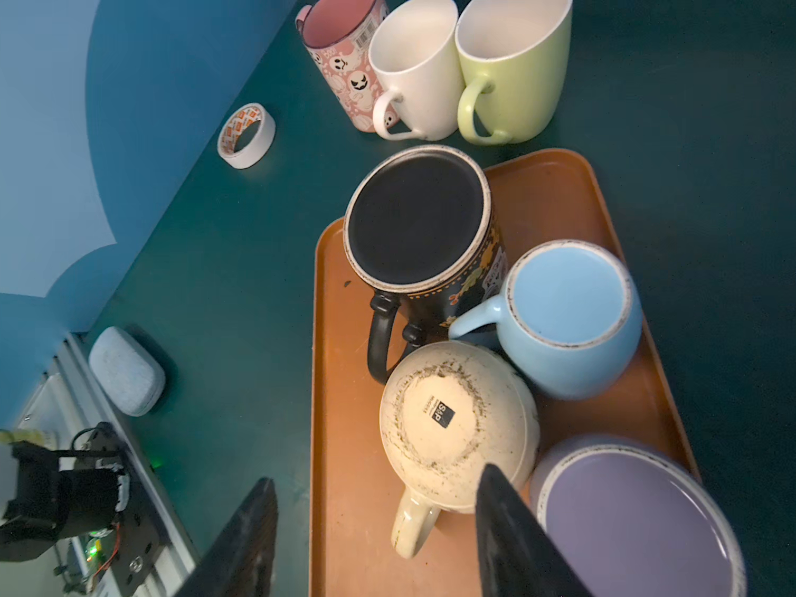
So the gripper's too far from the green mug located at x=512, y=36 — which way should it move in the image, up or down?
Up.
Compared to the tray located at x=371, y=590, is the green mug located at x=512, y=36 more to the left or to the right in this photo?
Right.
in this photo, which way does the light blue mug located at x=565, y=309 have to slide to end up at the tray located at x=371, y=590: right or left?
Left.
To widen the gripper's gap from the cream mug located at x=459, y=414, is a move to the left or to the right needed?
Left.
Does the cream mug located at x=459, y=414 lie farther from the camera than the green mug located at x=512, y=36, or closer to it?
Closer.
Tell me whether the light blue mug located at x=565, y=309 has to head closer to the camera or farther from the camera to reach the tray located at x=371, y=590.
Farther.
